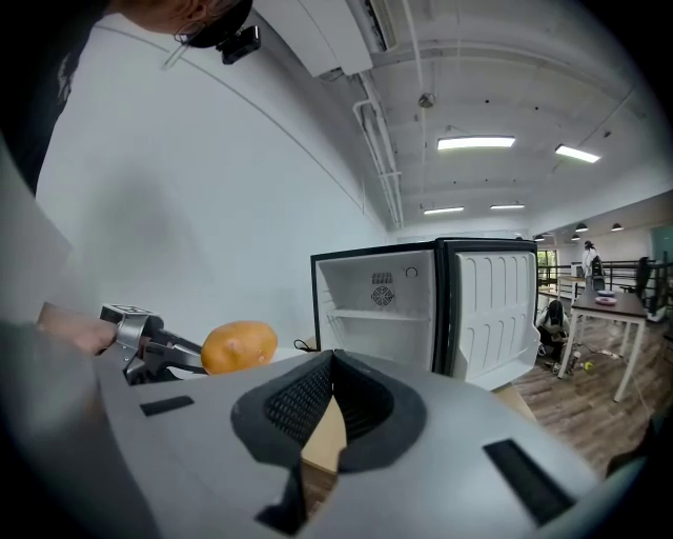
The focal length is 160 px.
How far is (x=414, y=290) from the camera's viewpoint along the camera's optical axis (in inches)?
22.41

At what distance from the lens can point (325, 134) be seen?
1.336 meters

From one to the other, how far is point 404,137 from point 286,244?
2855mm

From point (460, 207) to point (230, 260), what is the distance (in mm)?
5185

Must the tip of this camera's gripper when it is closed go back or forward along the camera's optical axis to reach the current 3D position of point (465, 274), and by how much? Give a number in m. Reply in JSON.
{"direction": "forward", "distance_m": 0.201}

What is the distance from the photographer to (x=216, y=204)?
1.596ft

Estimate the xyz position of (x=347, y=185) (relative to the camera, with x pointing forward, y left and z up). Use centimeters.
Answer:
(178.5, -12.8, 101.7)

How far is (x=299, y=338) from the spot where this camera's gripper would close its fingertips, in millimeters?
865

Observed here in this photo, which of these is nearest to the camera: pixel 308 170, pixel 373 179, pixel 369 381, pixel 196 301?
pixel 369 381

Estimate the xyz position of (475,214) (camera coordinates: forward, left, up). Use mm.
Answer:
(3529, -3953, 1585)

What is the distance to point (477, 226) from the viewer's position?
354.1cm

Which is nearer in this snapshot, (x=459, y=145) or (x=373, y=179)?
(x=459, y=145)

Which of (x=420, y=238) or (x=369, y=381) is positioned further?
(x=420, y=238)

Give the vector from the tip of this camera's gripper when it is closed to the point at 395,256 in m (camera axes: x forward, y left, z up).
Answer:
(0.319, -0.171, 0.091)

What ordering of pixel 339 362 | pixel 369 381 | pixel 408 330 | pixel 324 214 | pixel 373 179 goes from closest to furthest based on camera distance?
pixel 369 381 → pixel 339 362 → pixel 408 330 → pixel 324 214 → pixel 373 179

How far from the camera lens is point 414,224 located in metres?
4.397

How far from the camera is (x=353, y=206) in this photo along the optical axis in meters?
1.966

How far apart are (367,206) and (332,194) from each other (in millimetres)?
1345

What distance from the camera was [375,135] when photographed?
151.3 cm

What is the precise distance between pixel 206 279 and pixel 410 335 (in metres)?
0.784

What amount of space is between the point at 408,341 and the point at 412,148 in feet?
10.743

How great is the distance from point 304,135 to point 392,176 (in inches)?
72.28

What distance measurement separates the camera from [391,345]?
607mm

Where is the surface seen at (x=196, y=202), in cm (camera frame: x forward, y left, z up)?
(41.6, 48.5, 23.2)

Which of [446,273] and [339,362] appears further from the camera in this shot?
[446,273]

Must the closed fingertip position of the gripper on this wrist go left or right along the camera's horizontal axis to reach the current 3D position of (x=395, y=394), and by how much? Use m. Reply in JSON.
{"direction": "right", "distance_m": 0.033}

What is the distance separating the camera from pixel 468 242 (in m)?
0.309
